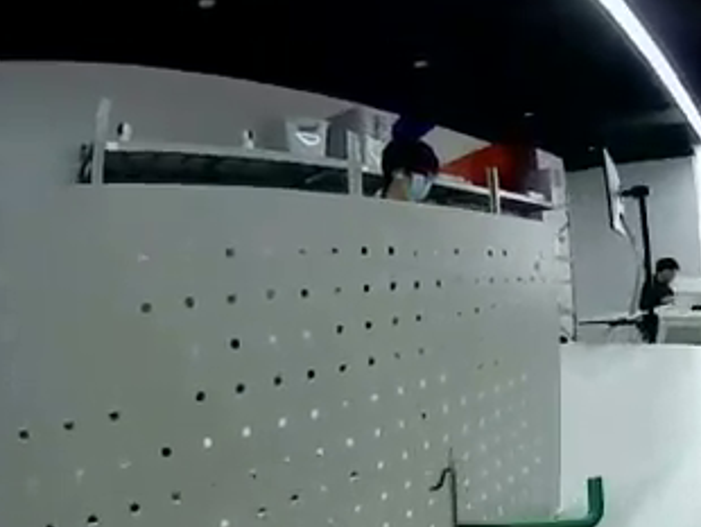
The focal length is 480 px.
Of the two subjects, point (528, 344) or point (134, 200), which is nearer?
point (134, 200)

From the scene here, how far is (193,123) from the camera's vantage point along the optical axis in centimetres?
284.2

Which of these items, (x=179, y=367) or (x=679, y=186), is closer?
(x=179, y=367)

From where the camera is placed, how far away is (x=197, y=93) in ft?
9.42

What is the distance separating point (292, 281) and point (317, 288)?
0.02 m

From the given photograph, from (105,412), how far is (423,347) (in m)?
0.24

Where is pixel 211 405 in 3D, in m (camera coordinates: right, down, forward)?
(-0.080, 0.076, 0.254)

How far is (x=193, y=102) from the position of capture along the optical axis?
2844 mm

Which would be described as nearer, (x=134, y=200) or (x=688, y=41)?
(x=134, y=200)

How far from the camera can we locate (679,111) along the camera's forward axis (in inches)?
162.01

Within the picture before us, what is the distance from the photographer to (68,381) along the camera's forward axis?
205 mm

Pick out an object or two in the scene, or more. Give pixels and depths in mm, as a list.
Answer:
- white pegboard (163, 467): 231 mm

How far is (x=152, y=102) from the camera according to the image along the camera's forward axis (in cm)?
267.5

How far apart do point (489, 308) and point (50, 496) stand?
380mm

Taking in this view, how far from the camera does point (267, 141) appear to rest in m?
3.17

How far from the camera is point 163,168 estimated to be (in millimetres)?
2445

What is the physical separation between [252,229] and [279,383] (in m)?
0.09

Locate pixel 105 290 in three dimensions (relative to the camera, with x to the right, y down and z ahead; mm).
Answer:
(-127, 9, 223)
